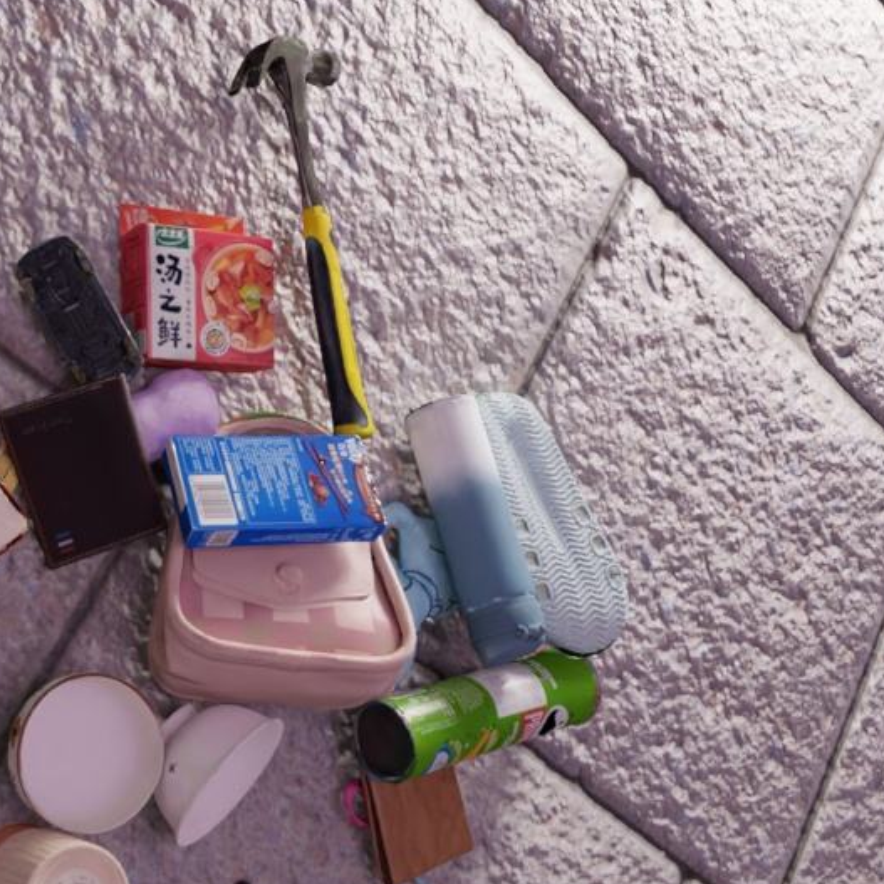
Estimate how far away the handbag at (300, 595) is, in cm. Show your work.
Edge pixels: (280, 416), (280, 707)
Physical size parallel to the image plane ≈ 22.3 cm
Size in the image = 707 − 416 = 291 px
Focal length ≈ 1540 px
Distance = focal length × physical size / size in the image = 1540 × 22.3 / 291 = 118.0 cm
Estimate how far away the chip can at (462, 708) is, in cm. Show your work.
Edge pixels: (356, 752), (597, 677)
Physical size parallel to the image plane ≈ 20.8 cm
Size in the image = √((597 − 356)² + (752 − 677)²) = 252 px
Distance = focal length × physical size / size in the image = 1540 × 20.8 / 252 = 127.1 cm
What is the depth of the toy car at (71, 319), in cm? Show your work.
Edge pixels: (37, 244), (110, 378)
Physical size parallel to the image plane ≈ 11.1 cm
Size in the image = √((110 − 37)² + (378 − 244)²) = 153 px
Distance = focal length × physical size / size in the image = 1540 × 11.1 / 153 = 111.7 cm
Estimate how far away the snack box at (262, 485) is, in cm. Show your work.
Edge pixels: (171, 493), (371, 486)
Physical size parallel to the image plane ≈ 14.9 cm
Size in the image = √((371 − 171)² + (493 − 486)²) = 200 px
Distance = focal length × physical size / size in the image = 1540 × 14.9 / 200 = 114.7 cm
